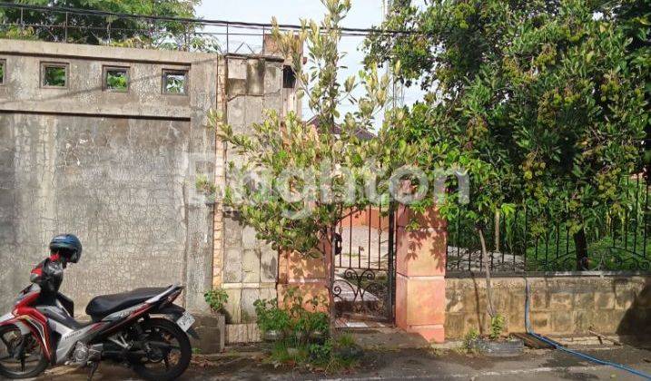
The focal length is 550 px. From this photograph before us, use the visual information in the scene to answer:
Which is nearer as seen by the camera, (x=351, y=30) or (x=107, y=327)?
(x=107, y=327)

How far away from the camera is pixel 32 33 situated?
965 centimetres

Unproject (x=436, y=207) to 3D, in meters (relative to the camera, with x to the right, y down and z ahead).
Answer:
(1.34, 0.20, 6.61)

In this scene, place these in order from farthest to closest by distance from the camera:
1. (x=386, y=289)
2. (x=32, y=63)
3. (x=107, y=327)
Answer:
(x=386, y=289) > (x=32, y=63) > (x=107, y=327)

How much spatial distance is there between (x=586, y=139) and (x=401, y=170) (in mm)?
2429

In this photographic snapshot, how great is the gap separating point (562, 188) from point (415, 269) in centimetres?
205

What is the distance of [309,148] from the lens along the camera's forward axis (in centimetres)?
518

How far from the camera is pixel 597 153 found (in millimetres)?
6262

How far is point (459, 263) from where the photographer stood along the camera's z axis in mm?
7602

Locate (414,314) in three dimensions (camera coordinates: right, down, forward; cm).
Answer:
(108, 151, 664)

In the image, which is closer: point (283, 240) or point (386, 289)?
point (283, 240)

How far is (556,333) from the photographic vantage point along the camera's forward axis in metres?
7.12

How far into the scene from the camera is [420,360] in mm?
6176

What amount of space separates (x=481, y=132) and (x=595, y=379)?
2.92 meters

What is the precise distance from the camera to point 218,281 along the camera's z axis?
21.5 ft

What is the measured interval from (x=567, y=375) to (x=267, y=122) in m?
4.15

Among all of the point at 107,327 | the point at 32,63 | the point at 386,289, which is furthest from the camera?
the point at 386,289

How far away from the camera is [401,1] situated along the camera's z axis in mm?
8539

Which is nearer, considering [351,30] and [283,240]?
[283,240]

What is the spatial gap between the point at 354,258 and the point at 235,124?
29.1 feet

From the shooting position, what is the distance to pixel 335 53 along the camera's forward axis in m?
5.29

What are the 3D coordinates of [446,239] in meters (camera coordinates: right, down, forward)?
(1.49, 0.61, 6.73)

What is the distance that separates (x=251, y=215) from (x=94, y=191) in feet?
7.42
